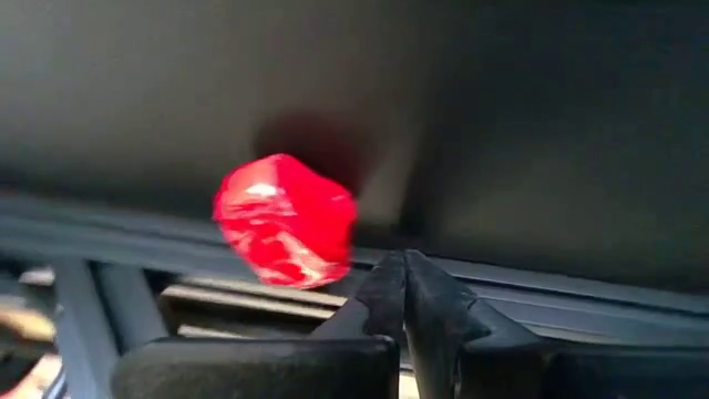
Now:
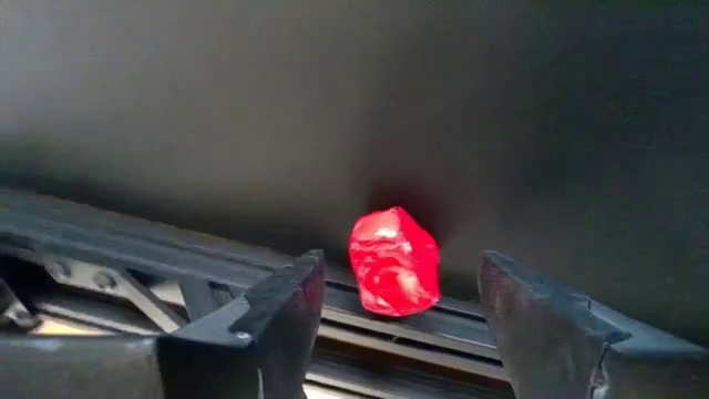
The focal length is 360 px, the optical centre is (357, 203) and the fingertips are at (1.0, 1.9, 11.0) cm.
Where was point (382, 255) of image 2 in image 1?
[259, 221]
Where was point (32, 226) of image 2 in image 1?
out of view
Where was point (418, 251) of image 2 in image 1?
[310, 210]
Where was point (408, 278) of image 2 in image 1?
[299, 247]
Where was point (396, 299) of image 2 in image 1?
[294, 272]
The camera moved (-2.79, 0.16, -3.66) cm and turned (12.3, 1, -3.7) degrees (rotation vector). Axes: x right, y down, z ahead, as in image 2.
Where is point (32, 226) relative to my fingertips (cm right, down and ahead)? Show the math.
Match in image 1: out of view, so can't triangulate
Estimated depth: about 15.0 cm
Right of the camera: about -13.7 cm
Down from the camera: about 1.0 cm
From the fingertips = (right, down, depth) - fingertips = (-13.7, 1.0, 15.0) - (1.0, 1.9, 11.0) = (-14.7, -0.9, 4.0) cm
Would closing now pinch that exact spot? no
